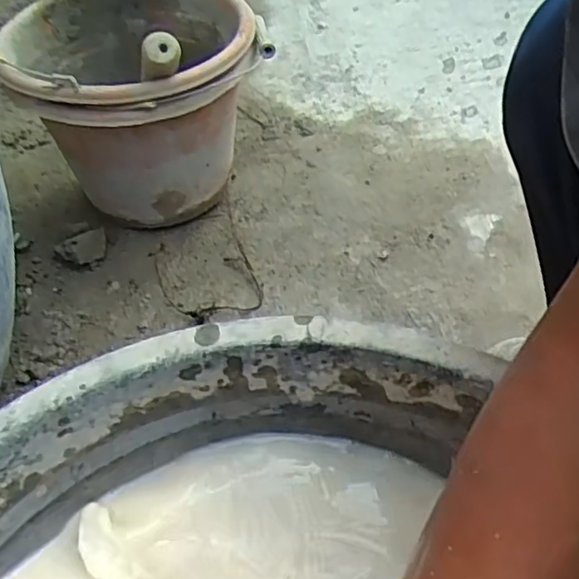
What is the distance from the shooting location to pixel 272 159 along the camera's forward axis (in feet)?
2.971

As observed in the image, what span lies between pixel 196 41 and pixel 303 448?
648 mm

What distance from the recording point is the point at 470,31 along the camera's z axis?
1077 mm

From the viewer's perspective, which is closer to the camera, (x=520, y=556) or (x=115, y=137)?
(x=520, y=556)

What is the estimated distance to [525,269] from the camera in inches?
29.89

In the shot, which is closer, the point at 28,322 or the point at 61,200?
the point at 28,322

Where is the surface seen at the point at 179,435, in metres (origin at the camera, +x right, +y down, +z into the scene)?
(-0.078, 0.103, 0.456)

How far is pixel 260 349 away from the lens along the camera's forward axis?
1.393 feet

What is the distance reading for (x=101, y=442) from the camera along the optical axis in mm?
436

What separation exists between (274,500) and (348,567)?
0.066 meters

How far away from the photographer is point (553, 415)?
25.9 centimetres

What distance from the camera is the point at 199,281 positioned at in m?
0.776

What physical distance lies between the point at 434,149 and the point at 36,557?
713 mm

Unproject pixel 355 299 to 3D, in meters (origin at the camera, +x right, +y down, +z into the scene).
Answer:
(0.075, 0.011, 0.740)

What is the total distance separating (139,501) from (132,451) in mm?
35

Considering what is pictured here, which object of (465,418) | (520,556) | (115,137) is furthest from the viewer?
(115,137)

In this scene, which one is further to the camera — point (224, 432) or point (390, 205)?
point (390, 205)

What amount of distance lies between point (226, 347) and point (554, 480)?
0.223 metres

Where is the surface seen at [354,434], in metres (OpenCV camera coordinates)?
(0.047, 0.104, 0.467)

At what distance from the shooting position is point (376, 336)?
1.385 ft

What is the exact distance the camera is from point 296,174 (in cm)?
88.9

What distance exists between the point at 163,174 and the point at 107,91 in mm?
135

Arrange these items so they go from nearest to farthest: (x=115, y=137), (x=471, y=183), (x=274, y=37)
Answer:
(x=115, y=137) → (x=471, y=183) → (x=274, y=37)
